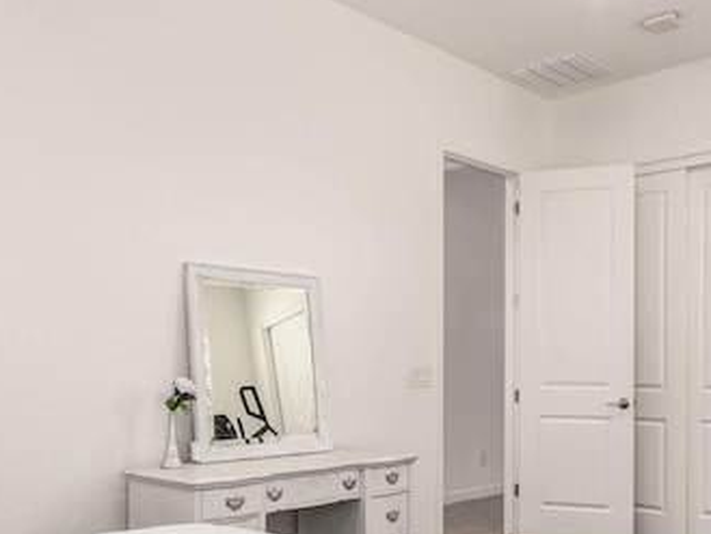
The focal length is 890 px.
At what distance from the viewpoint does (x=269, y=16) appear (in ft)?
13.4

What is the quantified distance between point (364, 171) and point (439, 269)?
31.4 inches

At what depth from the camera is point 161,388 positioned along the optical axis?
3511 mm

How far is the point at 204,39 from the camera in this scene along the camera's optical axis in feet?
12.4

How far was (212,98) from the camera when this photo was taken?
3.80m

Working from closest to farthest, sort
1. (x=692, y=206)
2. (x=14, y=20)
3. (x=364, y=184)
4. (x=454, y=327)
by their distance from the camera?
(x=14, y=20), (x=364, y=184), (x=692, y=206), (x=454, y=327)

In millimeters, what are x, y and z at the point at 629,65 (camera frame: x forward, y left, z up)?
(5429, -1639, 1208)

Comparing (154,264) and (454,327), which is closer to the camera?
(154,264)

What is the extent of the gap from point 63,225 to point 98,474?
3.05ft

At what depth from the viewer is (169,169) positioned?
11.8 ft

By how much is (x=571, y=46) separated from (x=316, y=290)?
7.04ft

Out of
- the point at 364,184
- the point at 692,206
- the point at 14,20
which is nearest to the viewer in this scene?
the point at 14,20

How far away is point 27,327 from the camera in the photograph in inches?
120

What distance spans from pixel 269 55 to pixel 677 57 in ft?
8.49

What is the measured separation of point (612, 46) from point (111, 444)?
11.6 feet

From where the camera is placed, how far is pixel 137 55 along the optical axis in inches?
137

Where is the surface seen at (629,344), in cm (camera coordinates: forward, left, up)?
(539, -162, -46)

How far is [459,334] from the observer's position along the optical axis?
744 centimetres

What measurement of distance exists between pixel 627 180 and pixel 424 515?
7.67 feet

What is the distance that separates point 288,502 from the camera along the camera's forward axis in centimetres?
348

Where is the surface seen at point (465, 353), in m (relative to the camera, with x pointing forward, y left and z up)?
(7.44, -0.90, -0.71)

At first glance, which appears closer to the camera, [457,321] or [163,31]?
[163,31]

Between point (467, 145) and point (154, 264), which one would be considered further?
point (467, 145)
